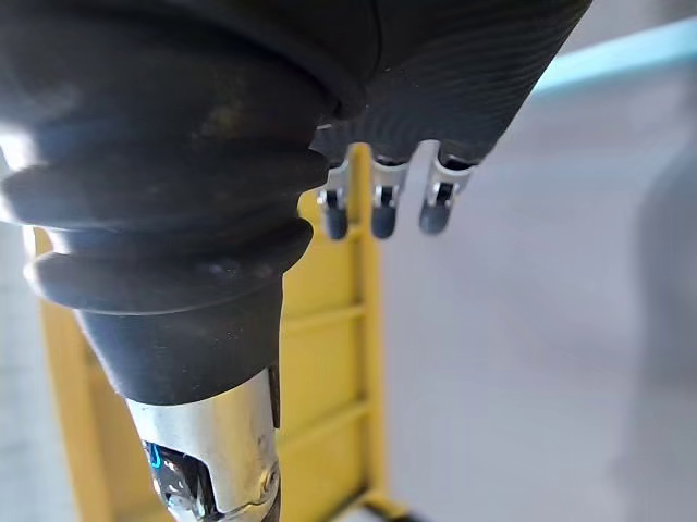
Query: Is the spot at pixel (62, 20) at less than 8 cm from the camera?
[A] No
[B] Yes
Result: B
